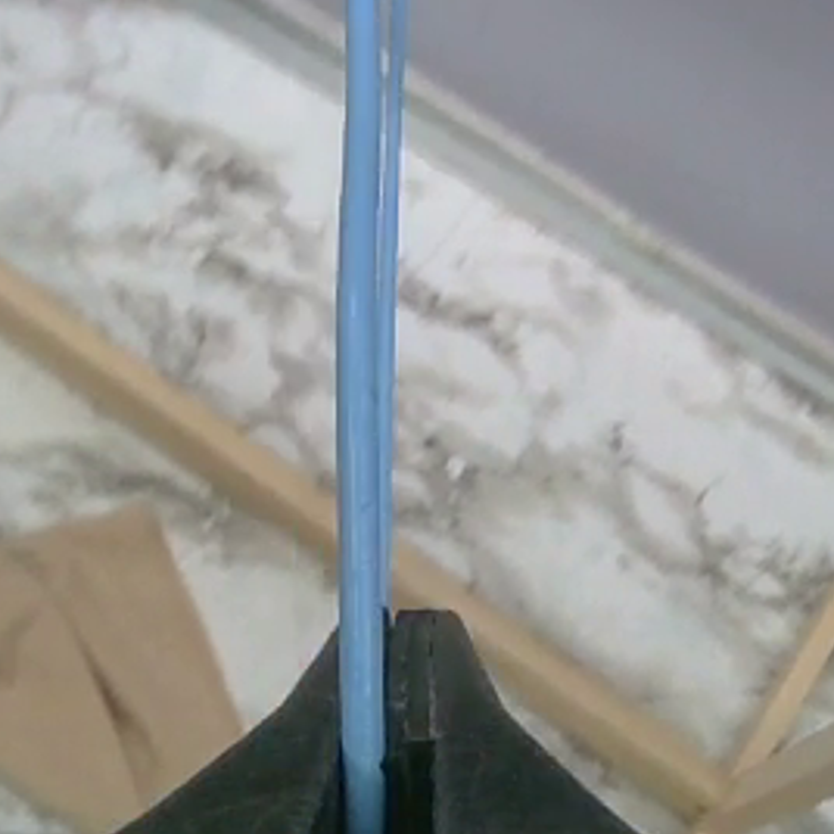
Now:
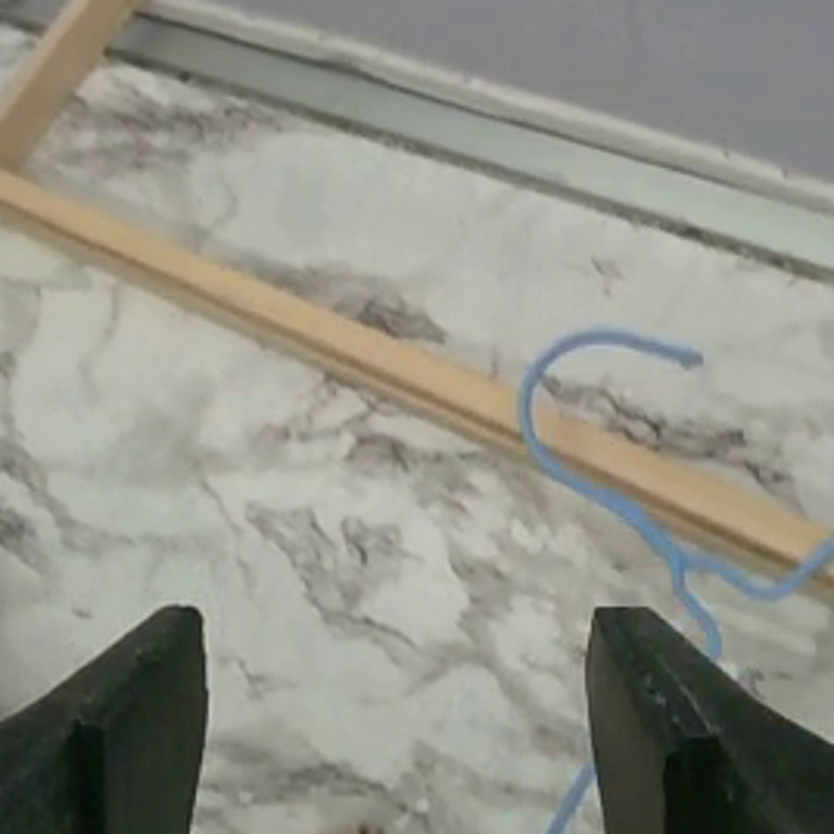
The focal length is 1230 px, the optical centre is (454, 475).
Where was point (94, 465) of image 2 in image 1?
out of view
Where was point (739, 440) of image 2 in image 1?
[487, 320]
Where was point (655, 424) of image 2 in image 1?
[433, 295]
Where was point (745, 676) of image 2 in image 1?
[468, 468]
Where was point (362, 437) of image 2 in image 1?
[211, 254]
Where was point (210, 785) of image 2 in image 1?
[50, 475]
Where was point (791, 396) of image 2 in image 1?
[526, 302]
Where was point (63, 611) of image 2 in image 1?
out of view
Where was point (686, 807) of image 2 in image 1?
on the gripper
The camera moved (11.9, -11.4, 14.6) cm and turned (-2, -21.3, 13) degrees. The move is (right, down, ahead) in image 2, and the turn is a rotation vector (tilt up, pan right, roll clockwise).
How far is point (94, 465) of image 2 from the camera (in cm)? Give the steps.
Same point in image 1: out of view, so can't triangulate
Estimated depth ~ 50.7 cm
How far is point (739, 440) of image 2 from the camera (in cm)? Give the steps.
Same point in image 1: (487, 320)
Lens distortion: small
Corrected for the turn = (487, 320) rotated by (2, 21.3, -13) degrees = (923, 203)
Parallax in y = 203 - 440 = -237 px
Pixels from centre = 203 - 475 = -272 px
Depth = (focal length * move down - pixels from centre * move ahead) / parallax = (1230 * (-11.4) - (-272) * 14.6) / (-237) = (-14022 - (-3971.2)) / (-237) = -10050.8 / (-237) = 42.4 cm
